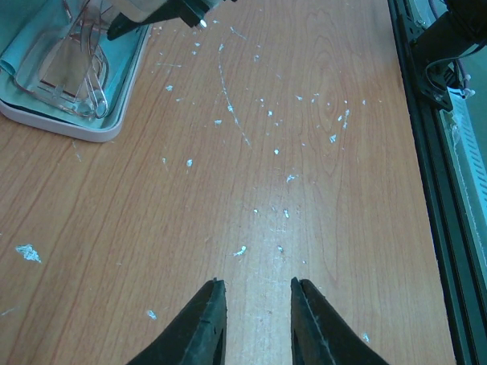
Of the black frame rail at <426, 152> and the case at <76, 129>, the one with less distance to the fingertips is the case.
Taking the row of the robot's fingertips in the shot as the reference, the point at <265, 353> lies below it.
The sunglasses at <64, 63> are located 20.3 cm from the end effector's fingertips.
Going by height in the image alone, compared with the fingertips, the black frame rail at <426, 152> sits higher.
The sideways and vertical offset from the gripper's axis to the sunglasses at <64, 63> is 12.8 cm left and 5.8 cm up.
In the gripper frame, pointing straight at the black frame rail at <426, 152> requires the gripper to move down.
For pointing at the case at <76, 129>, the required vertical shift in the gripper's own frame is up.
